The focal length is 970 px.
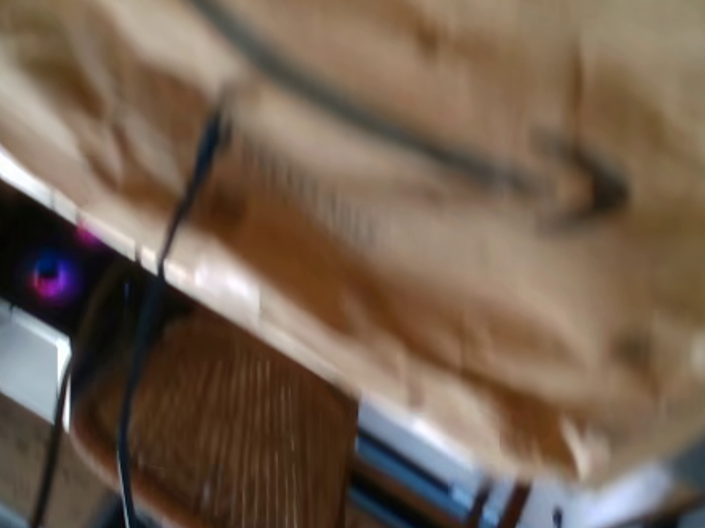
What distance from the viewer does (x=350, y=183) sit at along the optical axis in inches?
21.00

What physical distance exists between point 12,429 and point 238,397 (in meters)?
0.986

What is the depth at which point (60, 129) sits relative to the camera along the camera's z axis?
60.5 cm

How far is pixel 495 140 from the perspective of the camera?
0.464m

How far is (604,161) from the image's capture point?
1.458 feet

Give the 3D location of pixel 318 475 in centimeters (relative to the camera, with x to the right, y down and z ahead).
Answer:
(-5.8, 36.3, 166.4)

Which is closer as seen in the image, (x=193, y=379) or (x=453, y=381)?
(x=453, y=381)

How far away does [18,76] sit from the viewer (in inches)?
22.84

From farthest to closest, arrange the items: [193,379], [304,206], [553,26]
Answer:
[193,379], [304,206], [553,26]

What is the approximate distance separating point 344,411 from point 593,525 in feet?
3.214

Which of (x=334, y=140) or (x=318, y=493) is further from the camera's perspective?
(x=318, y=493)

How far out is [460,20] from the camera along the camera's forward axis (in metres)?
0.422

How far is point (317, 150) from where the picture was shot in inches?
20.71

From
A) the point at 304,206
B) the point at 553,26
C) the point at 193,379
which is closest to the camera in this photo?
the point at 553,26

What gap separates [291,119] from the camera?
516mm

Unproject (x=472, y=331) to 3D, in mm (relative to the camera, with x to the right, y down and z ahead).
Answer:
(69, 39, 568)

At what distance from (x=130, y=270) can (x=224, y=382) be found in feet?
1.310

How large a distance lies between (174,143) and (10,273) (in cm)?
134.5

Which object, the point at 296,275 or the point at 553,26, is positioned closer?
the point at 553,26

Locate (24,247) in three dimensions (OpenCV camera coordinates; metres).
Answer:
(-0.624, -0.031, 1.833)

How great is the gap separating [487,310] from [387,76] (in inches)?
6.17

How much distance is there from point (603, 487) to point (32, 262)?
1432mm

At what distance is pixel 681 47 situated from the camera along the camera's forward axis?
390 millimetres
